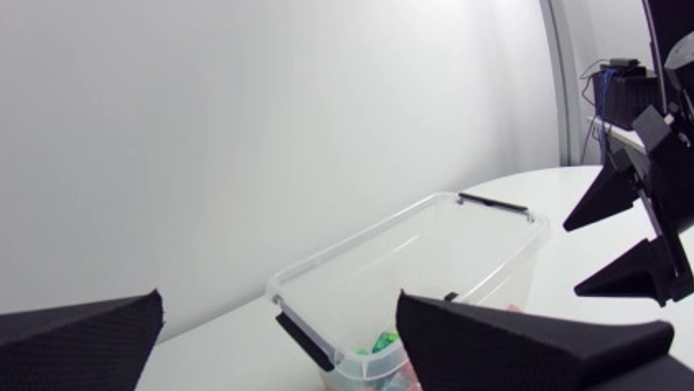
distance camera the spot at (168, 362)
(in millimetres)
about 525 mm
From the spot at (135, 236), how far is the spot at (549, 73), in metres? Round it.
about 1.48 m
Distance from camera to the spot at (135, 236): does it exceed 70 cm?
no
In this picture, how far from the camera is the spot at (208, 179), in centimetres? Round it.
about 60 cm
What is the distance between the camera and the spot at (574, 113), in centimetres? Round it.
about 91 cm
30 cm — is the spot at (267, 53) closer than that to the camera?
no
